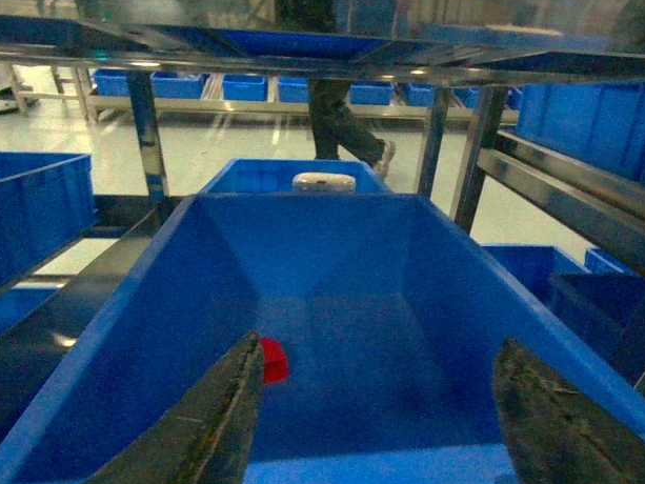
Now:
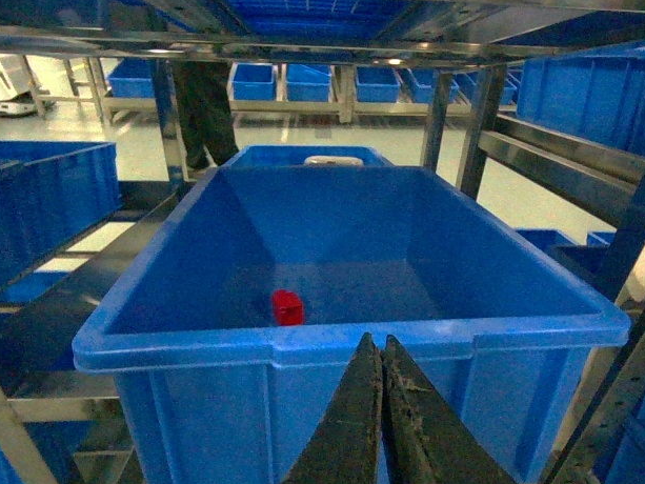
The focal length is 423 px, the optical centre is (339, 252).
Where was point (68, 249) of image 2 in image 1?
[38, 271]
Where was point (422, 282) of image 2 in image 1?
[418, 322]
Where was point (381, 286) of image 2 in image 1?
[374, 327]
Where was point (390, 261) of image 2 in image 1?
[384, 295]
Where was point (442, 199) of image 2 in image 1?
[442, 236]
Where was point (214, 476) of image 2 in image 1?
out of view
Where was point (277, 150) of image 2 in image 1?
[264, 164]
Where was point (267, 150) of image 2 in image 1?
[254, 164]
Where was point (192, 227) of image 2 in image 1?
[158, 278]
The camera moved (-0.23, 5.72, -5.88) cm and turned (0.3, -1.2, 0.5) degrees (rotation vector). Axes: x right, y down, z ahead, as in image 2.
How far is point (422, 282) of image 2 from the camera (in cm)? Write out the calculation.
Same point in image 1: (418, 322)
Lens distortion: small
With the camera's turn undone = (418, 322) rotated by (-0.3, 1.2, -0.5) degrees = (428, 324)
Parallax in y = 324 − 282 = 42 px
Pixels from centre = 324 − 252 = 72 px
Depth = (focal length × move down − pixels from centre × move ahead) ÷ parallax = (423 × 5.72 − 72 × (-5.88)) ÷ 42 = (2419.56 − (-423.36)) ÷ 42 = 2842.92 ÷ 42 = 67.7 cm
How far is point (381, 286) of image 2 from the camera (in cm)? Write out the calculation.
Same point in image 1: (374, 327)
Lens distortion: small
With the camera's turn undone = (374, 327) rotated by (-0.3, 1.2, -0.5) degrees = (384, 329)
Parallax in y = 329 − 286 = 43 px
Pixels from centre = 329 − 252 = 77 px
Depth = (focal length × move down − pixels from centre × move ahead) ÷ parallax = (423 × 5.72 − 77 × (-5.88)) ÷ 43 = (2419.56 − (-452.76)) ÷ 43 = 2872.32 ÷ 43 = 66.8 cm
